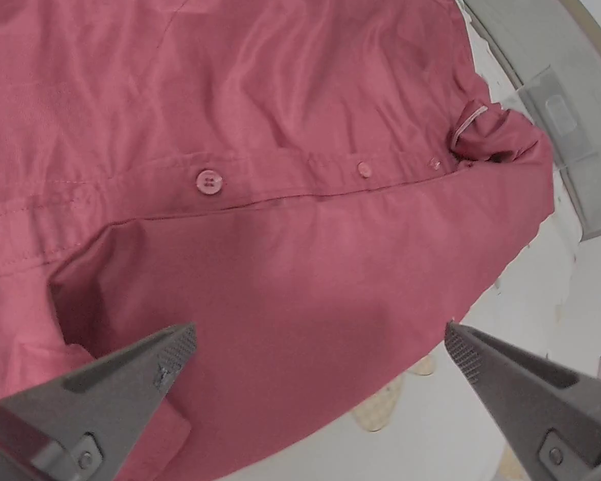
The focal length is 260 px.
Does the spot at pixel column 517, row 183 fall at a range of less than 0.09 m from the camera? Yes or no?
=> No.
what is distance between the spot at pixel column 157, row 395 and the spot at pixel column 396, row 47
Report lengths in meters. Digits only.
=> 0.309
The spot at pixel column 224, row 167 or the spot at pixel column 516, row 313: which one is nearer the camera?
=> spot at pixel column 224, row 167
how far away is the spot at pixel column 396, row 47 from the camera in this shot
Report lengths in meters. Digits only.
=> 0.210
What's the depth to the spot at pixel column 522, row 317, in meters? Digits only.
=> 0.258
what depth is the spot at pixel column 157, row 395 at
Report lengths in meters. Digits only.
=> 0.075
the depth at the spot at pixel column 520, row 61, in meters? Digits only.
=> 0.633
